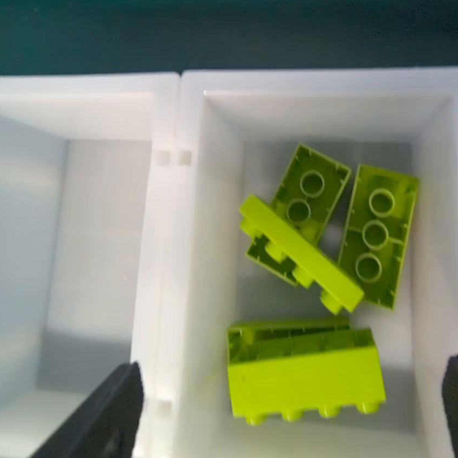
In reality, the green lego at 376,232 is 31 millimeters wide.
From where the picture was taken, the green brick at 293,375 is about 154 millimeters away.
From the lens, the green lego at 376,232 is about 184 millimeters away.
